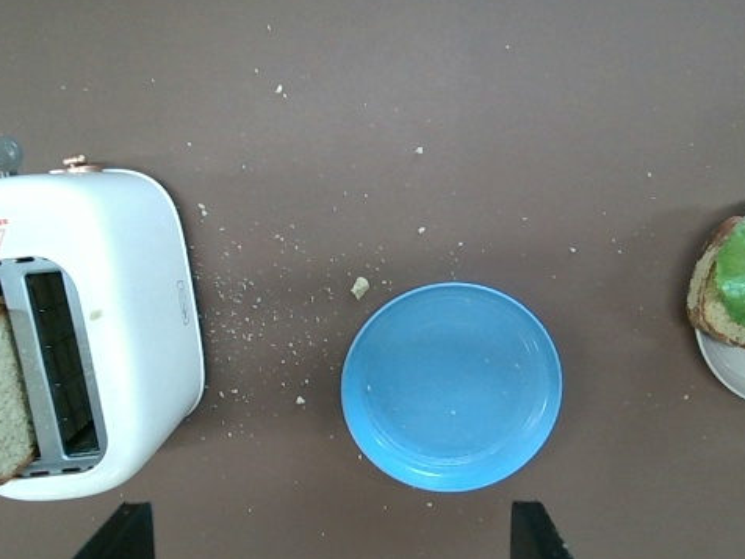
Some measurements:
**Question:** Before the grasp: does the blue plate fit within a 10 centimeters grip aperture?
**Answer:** no

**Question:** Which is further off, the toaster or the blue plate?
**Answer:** the blue plate

